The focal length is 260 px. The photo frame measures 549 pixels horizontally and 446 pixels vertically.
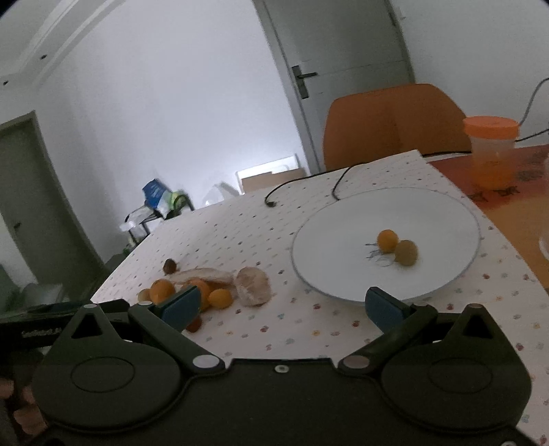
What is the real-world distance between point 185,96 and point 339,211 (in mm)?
1745

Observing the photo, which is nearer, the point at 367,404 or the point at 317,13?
the point at 367,404

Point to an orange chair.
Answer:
[394,124]

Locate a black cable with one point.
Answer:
(301,178)

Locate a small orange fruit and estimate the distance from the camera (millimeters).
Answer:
[387, 241], 260 millimeters

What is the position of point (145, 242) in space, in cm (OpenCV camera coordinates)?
(-33.9, 3.6, 57.2)

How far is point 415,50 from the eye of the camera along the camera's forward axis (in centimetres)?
112.0

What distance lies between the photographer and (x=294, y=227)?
39.4 centimetres

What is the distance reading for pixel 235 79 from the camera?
1501 mm

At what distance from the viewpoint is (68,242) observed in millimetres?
1917

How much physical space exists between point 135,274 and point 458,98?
1.422 meters

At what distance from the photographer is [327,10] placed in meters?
1.172

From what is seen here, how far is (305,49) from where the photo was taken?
1.331 meters

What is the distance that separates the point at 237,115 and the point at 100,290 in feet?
4.931

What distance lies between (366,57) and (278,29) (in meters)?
0.589

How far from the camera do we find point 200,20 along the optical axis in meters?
1.290

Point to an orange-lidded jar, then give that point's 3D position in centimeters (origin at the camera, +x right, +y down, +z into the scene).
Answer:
(491, 151), at (30.9, -11.3, 27.2)

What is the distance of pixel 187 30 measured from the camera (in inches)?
52.46

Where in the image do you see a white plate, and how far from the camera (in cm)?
(326, 240), 30.1 cm

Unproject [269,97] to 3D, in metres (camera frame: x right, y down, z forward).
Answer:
(-0.084, -0.854, 1.540)

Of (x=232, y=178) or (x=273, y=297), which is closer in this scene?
(x=273, y=297)

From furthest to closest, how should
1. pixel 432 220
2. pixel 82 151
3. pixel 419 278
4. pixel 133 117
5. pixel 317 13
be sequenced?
pixel 82 151 > pixel 133 117 > pixel 317 13 > pixel 432 220 > pixel 419 278
